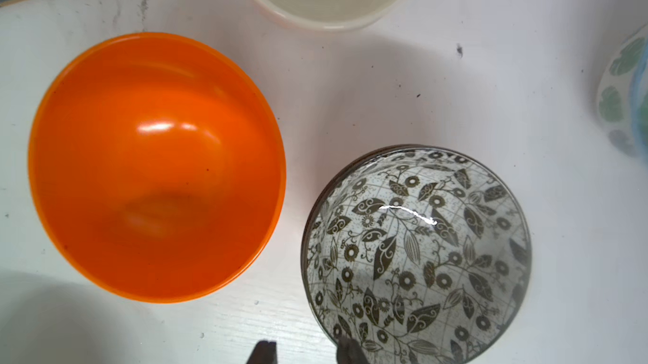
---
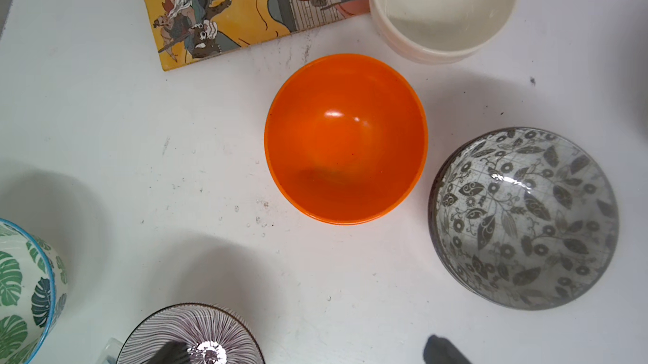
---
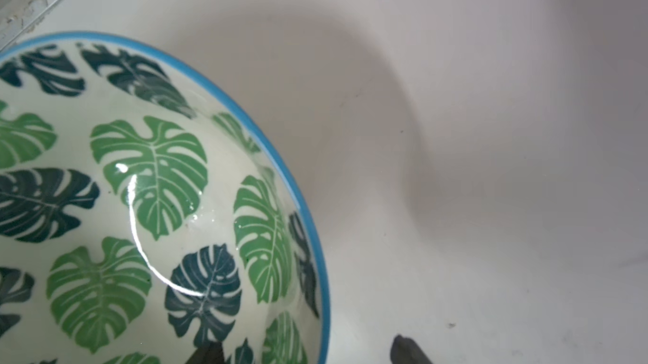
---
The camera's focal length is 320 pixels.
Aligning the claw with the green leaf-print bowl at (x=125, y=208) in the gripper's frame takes 3 in to the left and 1 in up.
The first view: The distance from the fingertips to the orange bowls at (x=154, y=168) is 6 in.
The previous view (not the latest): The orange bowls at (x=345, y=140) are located 8 in from the end effector's fingertips.
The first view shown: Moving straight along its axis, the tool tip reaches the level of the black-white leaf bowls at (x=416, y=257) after 4 in.
